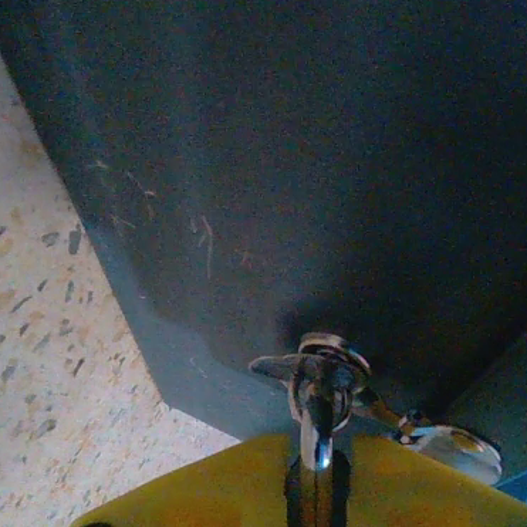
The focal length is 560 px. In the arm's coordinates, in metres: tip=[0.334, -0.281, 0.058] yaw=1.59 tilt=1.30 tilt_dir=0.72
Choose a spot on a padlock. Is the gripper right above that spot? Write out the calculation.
Padlock: pixel (458, 452)
Where the gripper would land: (77, 353)
Gap right in the picture ≈ 0.011 m
Gap up in the picture ≈ 0.007 m (as if seen from straight overhead; perspective puts the point's pixel below the landing spot)
Picture right, in the arm's axes = (cos(yaw), sin(yaw)) = (cos(1.59), sin(1.59)) = (-0.019, 1.000)
Picture up, in the arm's axes = (-sin(yaw), cos(yaw)) = (-1.000, -0.019)
Move = gap right × picture right + gap up × picture up = 0.011 × (-0.019, 1.000) + 0.007 × (-1.000, -0.019) = (-0.007, 0.011) m
New position = tip + move = (0.334, -0.281) + (-0.007, 0.011) = (0.327, -0.270) m
Length of the move = √((-0.007)² + 0.011²) = 0.013 m
Lined up (within 0.02 m)? 0.013 < 0.02, so yes
